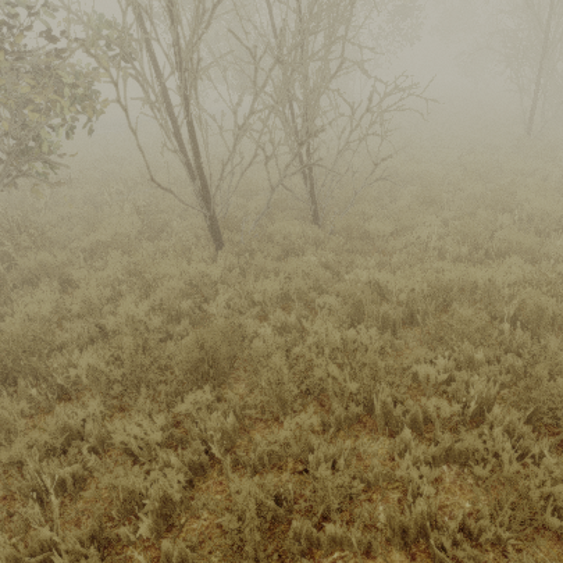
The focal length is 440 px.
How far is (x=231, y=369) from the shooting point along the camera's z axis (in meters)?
5.13

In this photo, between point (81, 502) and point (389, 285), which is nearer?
point (81, 502)

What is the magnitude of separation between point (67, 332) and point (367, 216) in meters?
5.58

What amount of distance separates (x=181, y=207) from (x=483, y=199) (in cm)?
633

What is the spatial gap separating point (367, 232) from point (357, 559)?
6.69 m

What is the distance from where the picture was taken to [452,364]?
14.0ft

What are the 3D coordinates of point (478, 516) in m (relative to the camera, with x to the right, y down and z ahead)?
(1.43, 1.70, 2.92)

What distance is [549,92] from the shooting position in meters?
17.2

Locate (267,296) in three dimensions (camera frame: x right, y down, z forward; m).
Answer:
(-0.14, 0.22, 5.92)

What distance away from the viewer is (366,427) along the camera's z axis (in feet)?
13.2

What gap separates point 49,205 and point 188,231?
178 inches

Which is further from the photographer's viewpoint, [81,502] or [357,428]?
[357,428]

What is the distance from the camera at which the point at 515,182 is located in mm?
9132

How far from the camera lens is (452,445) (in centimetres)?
343

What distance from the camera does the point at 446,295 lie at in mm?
5788

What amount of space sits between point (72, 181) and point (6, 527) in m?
10.2

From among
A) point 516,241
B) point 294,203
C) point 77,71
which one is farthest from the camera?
point 294,203

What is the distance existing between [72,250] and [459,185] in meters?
7.78

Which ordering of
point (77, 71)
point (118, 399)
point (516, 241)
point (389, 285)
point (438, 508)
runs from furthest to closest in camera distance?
point (77, 71), point (516, 241), point (389, 285), point (118, 399), point (438, 508)

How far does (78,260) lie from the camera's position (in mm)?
7699

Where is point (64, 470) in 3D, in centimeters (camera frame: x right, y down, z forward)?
(-170, 153, 374)

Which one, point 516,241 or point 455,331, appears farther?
point 516,241

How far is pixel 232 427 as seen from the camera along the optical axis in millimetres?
3968
